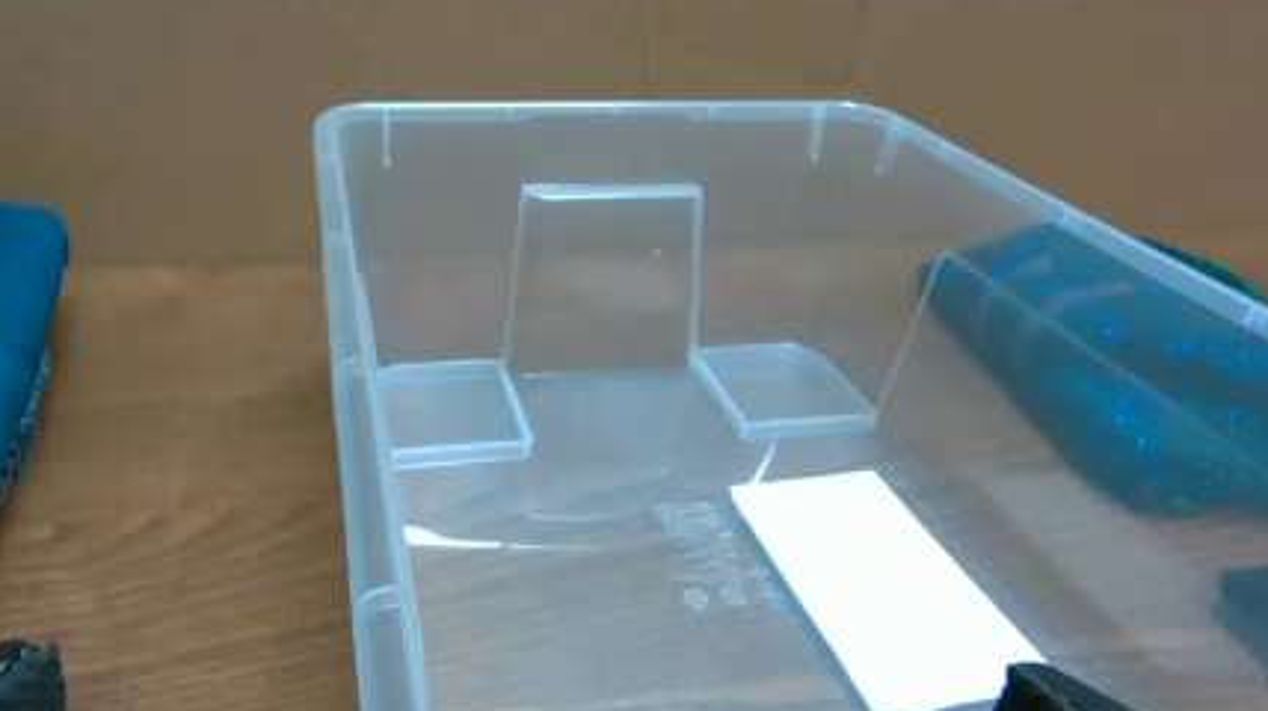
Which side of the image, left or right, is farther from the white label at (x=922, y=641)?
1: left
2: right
1
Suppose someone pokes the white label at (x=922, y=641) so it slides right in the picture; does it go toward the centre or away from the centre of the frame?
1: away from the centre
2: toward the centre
1
